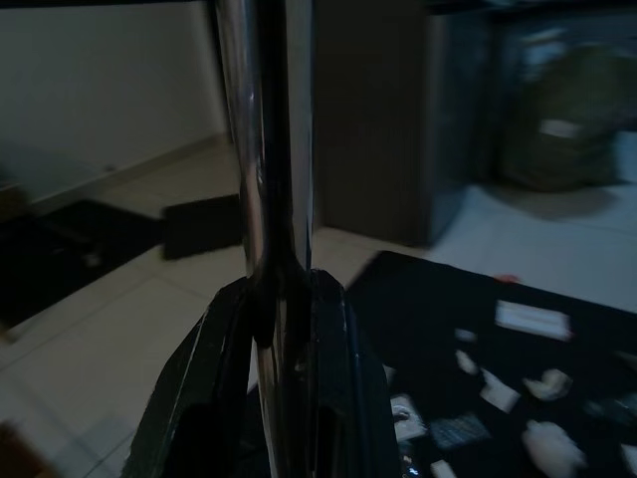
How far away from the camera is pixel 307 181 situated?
8.4cm

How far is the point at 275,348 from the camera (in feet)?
0.311

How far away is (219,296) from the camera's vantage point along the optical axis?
0.096m

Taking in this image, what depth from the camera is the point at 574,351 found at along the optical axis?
101.5cm

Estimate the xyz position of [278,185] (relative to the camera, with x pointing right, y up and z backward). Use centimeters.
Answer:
(-0.9, 1.0, -8.0)

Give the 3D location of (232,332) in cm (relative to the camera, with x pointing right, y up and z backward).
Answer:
(-1.9, -2.0, -8.3)

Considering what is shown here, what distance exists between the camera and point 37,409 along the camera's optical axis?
0.995 meters

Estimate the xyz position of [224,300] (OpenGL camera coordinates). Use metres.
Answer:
(-0.023, -0.015, -0.094)

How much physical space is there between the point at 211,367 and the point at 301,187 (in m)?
0.038

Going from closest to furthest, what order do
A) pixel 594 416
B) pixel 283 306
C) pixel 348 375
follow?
pixel 348 375 < pixel 283 306 < pixel 594 416

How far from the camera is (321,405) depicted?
6.3cm

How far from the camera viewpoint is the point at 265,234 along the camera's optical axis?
0.083 m

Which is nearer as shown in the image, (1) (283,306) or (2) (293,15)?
(2) (293,15)

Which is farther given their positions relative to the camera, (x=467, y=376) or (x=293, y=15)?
(x=467, y=376)

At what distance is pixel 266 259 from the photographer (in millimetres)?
86

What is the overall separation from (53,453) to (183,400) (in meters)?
1.111

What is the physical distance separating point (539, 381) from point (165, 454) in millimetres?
1081

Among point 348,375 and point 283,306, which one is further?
point 283,306

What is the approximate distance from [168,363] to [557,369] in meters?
1.100

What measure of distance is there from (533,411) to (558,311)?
0.379 m

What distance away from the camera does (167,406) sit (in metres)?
0.066

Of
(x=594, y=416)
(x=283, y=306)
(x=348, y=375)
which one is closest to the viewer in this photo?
(x=348, y=375)

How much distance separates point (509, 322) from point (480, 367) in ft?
0.648
